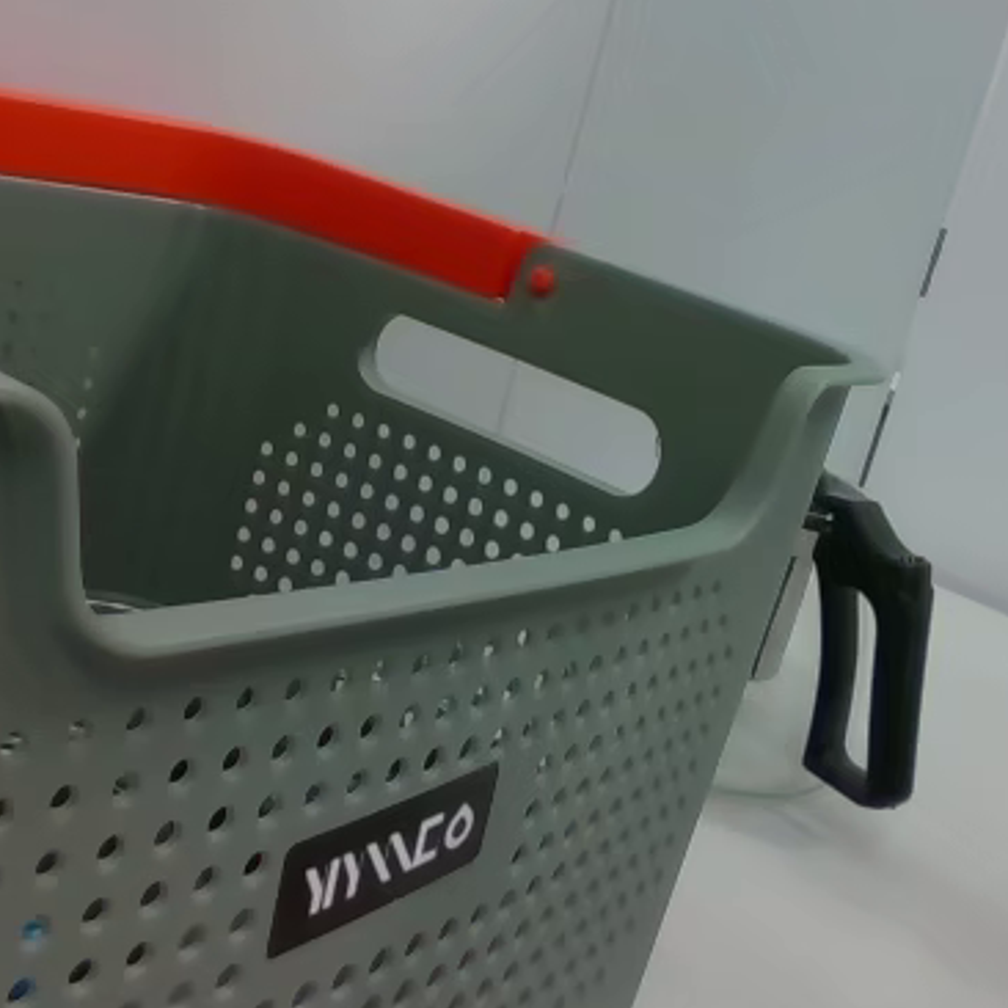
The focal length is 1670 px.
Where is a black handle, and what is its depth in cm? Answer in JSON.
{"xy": [860, 557], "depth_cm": 60.0}
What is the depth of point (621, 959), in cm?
42.0
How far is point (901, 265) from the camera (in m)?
1.003
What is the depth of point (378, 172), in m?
0.629
